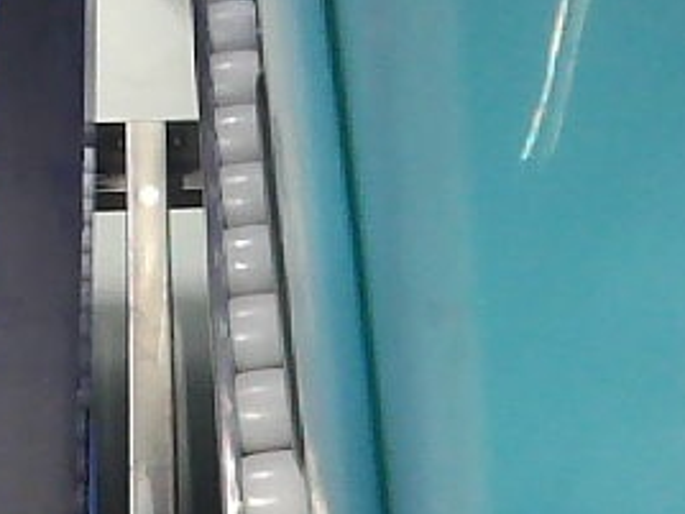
What is the Euclidean distance between pixel (34, 379) and the grey rail at (11, 425)?
(A) 19 millimeters
(B) 37 millimeters
(C) 71 millimeters
(D) 137 millimeters
Answer:
A
From this vantage point, how far off is pixel (354, 474)?
(A) 132 millimeters
(B) 286 millimeters
(C) 89 millimeters
(D) 194 millimeters
Answer:
C
Does the gap between the lens and the grey rail at (11, 425) exceed 570 millimeters?
(A) No
(B) Yes
Answer:
A
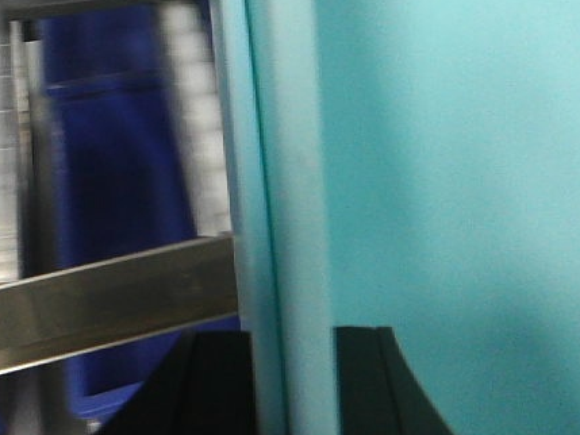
What is the Euclidean distance between pixel (345, 241) and the teal wall at (506, 154)?
(A) 186 millimeters
(B) 51 millimeters
(C) 97 millimeters
(D) 356 millimeters
Answer:
B
From this vantage point, how far off is the teal wall at (506, 154)?
(A) 186 millimeters
(B) 335 millimeters
Answer:
A
Does the gap between the lens and pixel (518, 396) exceed 300 millimeters?
(A) No
(B) Yes
Answer:
A
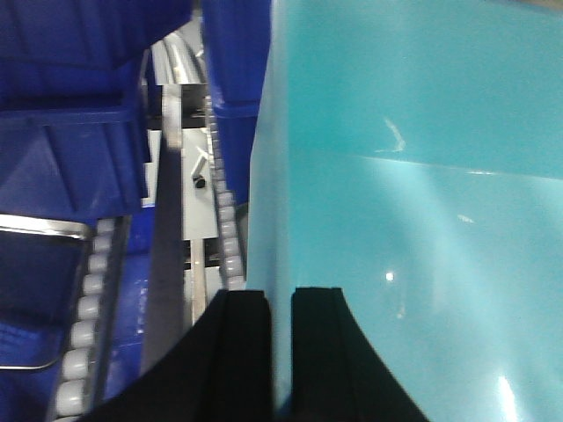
What is the Euclidean distance between pixel (76, 156) and the light-blue bin at (413, 176)?
(A) 292 millimeters
(B) 188 millimeters
(C) 452 millimeters
Answer:
C
From this vantage point, how far off is the light-blue bin at (413, 176)?
(A) 159 millimeters
(B) 242 millimeters
(C) 105 millimeters
(D) 366 millimeters
Answer:
B
Does the gap between the lens and pixel (292, 330) exceed 60 millimeters?
(A) No
(B) Yes
Answer:
B
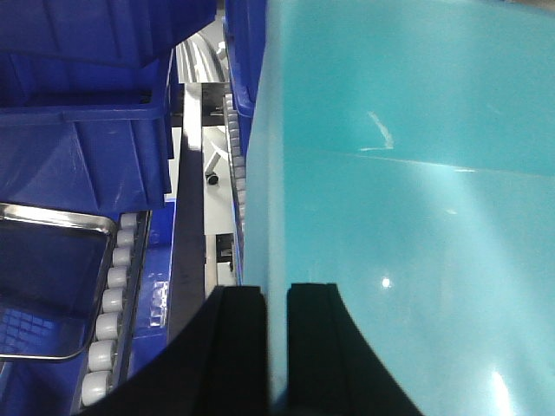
What is the Euclidean distance between pixel (98, 50) and the metal tray at (52, 278)?
(A) 294 millimeters
(B) 172 millimeters
Answer:
A
From this vantage point, how far off is the metal tray at (52, 278)?
(A) 391 millimeters
(B) 198 millimeters
(C) 548 millimeters
(D) 278 millimeters
Answer:
C
Does the gap between the lens and pixel (478, 156) exceed 100 millimeters?
(A) Yes
(B) No
Answer:
A
